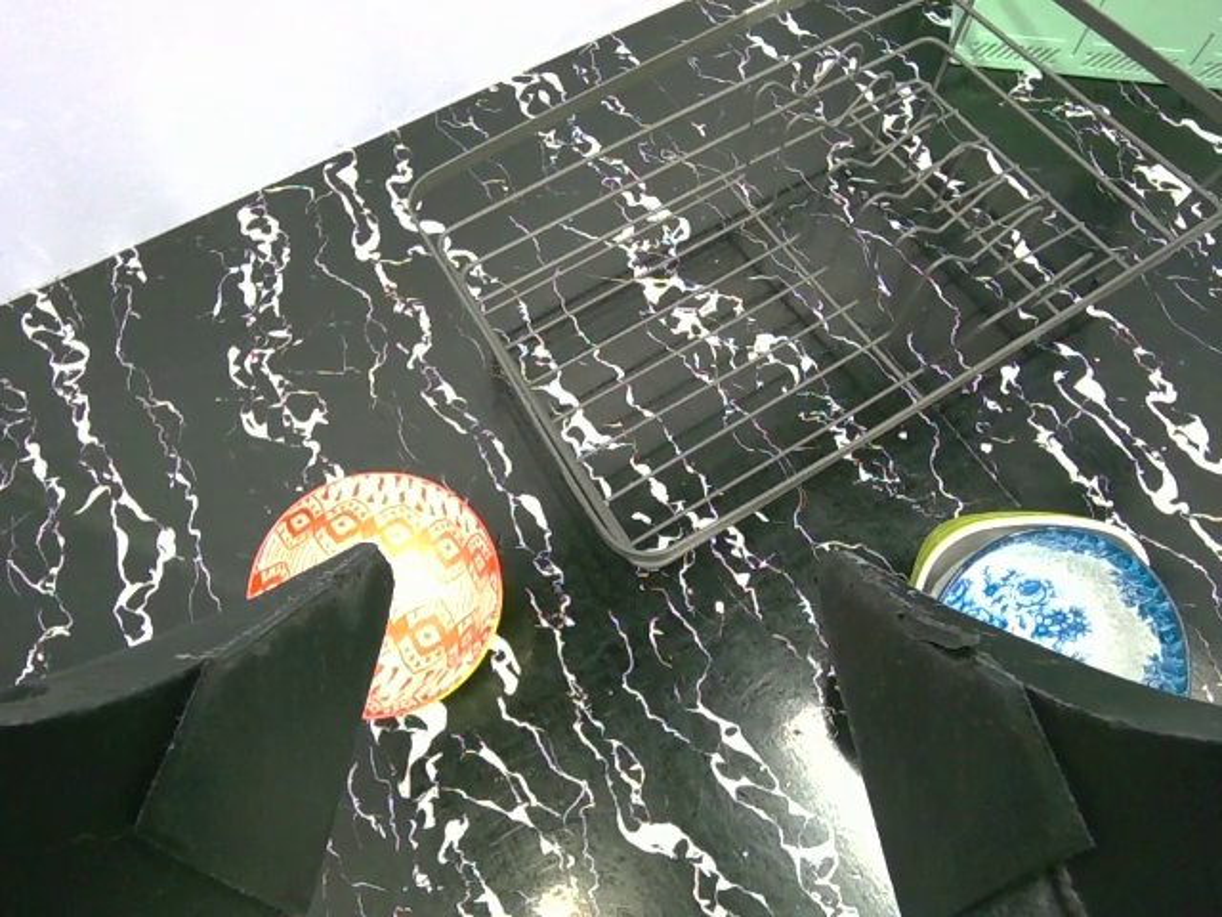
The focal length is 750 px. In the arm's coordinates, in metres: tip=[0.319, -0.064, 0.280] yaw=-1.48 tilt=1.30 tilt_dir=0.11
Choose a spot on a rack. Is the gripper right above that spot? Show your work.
Rack: pixel (745, 253)
Going straight down, the gripper lands at: (643, 717)
Offset right in the picture ≈ 0.075 m
Offset up in the picture ≈ 0.302 m
Picture right, in the arm's axes = (cos(yaw), sin(yaw)) = (cos(-1.48), sin(-1.48)) = (0.091, -0.996)
Picture up, in the arm's axes = (-sin(yaw), cos(yaw)) = (0.996, 0.091)
Move = offset right · picture right + offset up · picture up = 0.075 · (0.091, -0.996) + 0.302 · (0.996, 0.091) = (0.308, -0.047) m
Goal = tip + move = (0.319, -0.064) + (0.308, -0.047) = (0.627, -0.111) m
Distance to move = √(0.308² + (-0.047)²) = 0.312 m
Lined up (within 0.02 m)? 0.312 ≥ 0.02, so no
